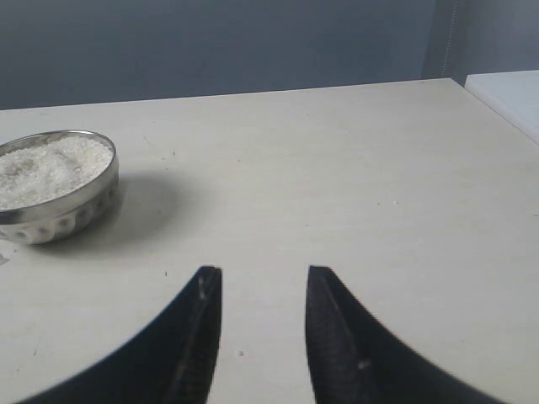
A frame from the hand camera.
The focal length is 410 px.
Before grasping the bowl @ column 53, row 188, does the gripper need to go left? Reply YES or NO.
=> YES
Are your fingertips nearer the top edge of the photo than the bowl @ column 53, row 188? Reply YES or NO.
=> NO
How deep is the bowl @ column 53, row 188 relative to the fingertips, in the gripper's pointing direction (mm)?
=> 249 millimeters
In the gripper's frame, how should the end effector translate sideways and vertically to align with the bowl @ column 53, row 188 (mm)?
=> 188 millimeters to the left, then 61 millimeters down
